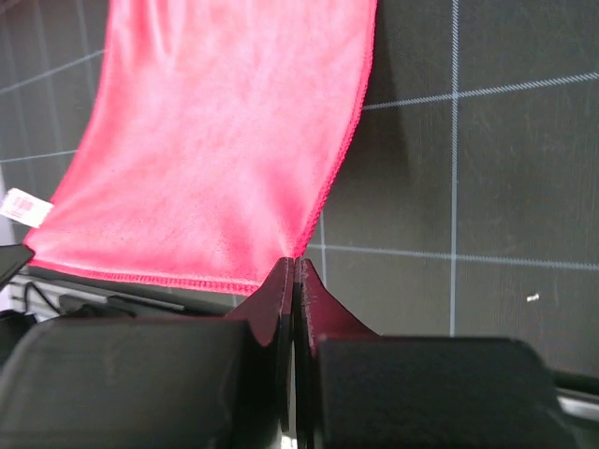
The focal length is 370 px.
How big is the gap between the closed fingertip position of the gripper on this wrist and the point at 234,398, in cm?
11.3

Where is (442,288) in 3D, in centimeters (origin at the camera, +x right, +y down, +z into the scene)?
(10.1, 4.6, 26.1)

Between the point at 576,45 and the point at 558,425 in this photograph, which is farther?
the point at 576,45

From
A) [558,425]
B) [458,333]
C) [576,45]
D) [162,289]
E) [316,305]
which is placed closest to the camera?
[558,425]

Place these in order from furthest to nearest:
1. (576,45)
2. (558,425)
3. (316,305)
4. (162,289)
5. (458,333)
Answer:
(162,289) → (458,333) → (576,45) → (316,305) → (558,425)

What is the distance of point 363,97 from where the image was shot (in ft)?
0.835

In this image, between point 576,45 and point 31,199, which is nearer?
point 576,45

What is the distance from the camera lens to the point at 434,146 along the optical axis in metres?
0.247

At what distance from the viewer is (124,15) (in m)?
0.366

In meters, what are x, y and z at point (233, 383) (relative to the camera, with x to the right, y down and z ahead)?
(-0.006, 0.015, 0.035)

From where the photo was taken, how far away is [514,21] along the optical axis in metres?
0.211

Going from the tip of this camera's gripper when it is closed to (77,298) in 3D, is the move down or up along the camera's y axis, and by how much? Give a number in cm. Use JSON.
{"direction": "down", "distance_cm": 9.4}

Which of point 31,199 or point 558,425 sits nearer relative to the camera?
point 558,425

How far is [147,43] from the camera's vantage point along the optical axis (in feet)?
1.171

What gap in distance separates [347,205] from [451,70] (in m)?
0.117

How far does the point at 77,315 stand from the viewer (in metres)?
0.527

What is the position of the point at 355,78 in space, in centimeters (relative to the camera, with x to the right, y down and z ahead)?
(3.8, -10.1, 25.4)

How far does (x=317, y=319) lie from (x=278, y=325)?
0.010 meters

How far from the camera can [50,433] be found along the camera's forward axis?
0.028 m

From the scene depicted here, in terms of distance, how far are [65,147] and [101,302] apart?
220 millimetres

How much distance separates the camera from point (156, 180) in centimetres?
30.8

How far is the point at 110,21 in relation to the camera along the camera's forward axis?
38.1 cm

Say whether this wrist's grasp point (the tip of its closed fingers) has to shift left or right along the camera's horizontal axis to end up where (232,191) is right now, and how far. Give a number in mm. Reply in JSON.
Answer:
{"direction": "left", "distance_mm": 48}

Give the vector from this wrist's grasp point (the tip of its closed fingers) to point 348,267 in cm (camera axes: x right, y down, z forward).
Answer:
(4.2, 1.7, 14.9)

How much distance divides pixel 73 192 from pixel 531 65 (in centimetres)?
36.4

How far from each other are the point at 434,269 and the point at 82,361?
0.258 m

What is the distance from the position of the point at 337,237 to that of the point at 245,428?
25.5cm
